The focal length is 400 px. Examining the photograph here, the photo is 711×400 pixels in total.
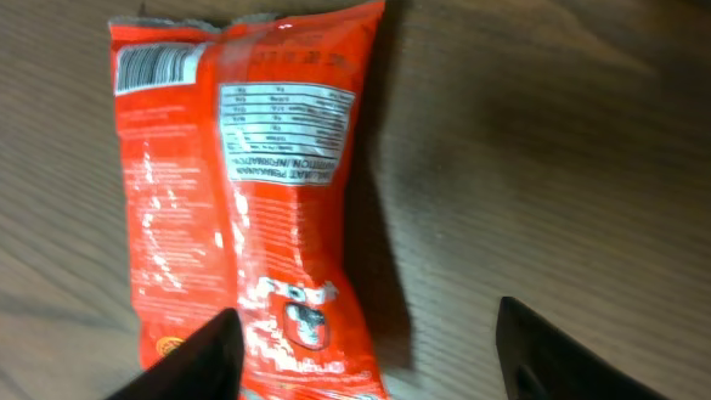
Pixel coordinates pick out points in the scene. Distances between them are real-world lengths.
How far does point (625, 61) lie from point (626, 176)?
0.128 feet

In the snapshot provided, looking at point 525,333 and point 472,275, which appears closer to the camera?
point 525,333

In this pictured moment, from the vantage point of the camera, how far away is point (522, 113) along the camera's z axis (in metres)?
0.138

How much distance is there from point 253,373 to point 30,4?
0.188 metres

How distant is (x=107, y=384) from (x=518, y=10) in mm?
249

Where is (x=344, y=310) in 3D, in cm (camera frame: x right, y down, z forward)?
(-0.4, 3.7, 13.1)

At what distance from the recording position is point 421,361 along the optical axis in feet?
0.528

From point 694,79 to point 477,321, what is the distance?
4.36 inches

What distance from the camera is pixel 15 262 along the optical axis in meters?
0.200

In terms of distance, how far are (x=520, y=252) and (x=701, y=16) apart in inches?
3.74

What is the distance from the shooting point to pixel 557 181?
5.49 inches

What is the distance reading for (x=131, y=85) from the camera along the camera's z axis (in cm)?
13.8

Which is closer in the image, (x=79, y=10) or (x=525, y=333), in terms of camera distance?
(x=525, y=333)

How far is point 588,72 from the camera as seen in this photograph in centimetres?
13.2

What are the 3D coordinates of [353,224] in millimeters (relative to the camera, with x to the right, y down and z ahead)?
(-1, 10, 158)

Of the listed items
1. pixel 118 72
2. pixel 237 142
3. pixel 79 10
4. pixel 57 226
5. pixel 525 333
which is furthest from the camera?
pixel 57 226

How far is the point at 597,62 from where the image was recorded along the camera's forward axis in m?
0.131

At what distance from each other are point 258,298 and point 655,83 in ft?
0.491

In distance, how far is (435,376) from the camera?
0.527 feet

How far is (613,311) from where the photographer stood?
0.465ft

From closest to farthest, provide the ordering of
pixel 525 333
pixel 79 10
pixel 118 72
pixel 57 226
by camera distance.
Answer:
pixel 525 333
pixel 118 72
pixel 79 10
pixel 57 226

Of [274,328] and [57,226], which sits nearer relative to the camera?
[274,328]

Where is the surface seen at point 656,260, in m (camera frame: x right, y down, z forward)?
(0.106, 0.021, 0.136)
